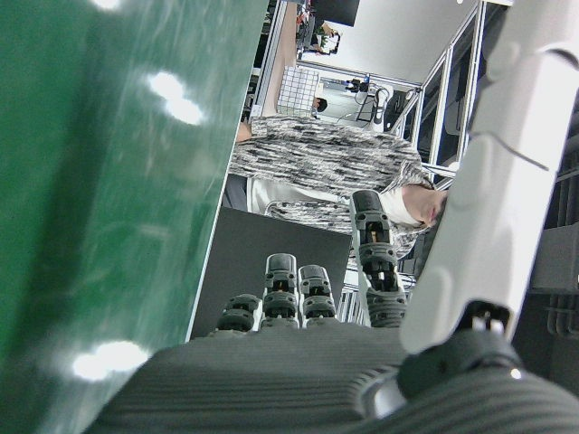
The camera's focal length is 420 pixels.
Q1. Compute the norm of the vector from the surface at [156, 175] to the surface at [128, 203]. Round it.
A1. 0.02m

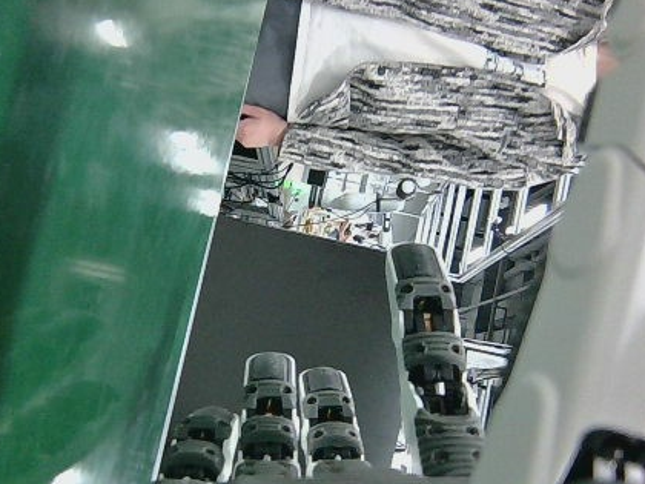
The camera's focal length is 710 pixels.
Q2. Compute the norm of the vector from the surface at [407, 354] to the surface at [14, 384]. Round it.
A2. 0.12m

